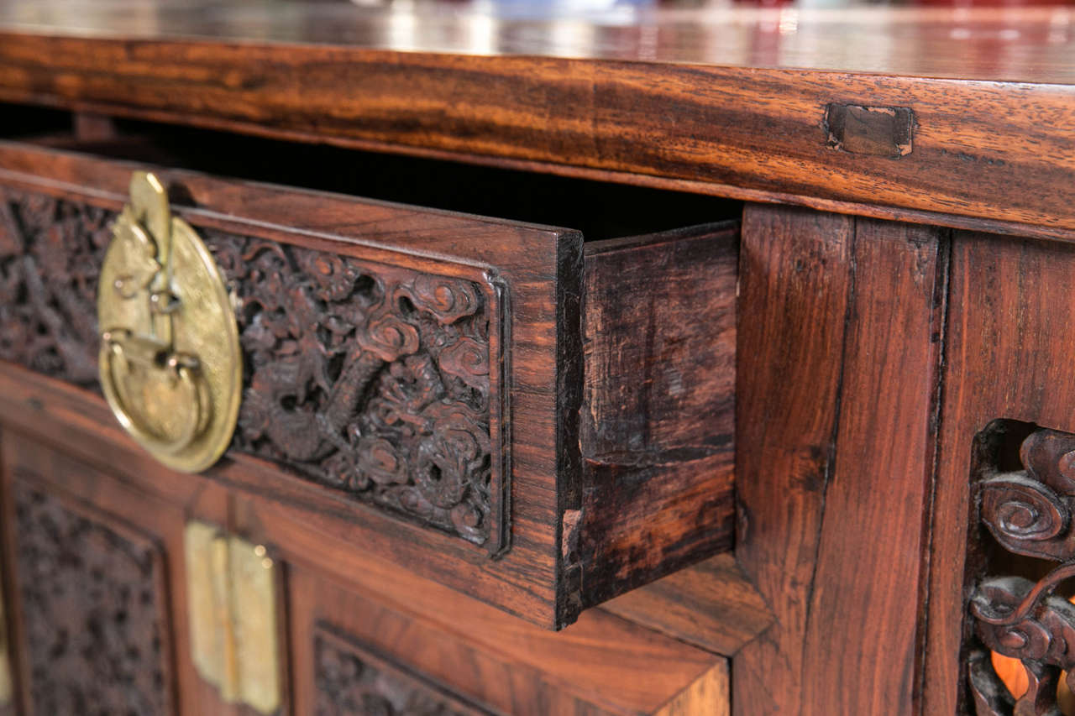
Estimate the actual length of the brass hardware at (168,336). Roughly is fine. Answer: 10 cm
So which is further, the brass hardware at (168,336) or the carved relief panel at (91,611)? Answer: the carved relief panel
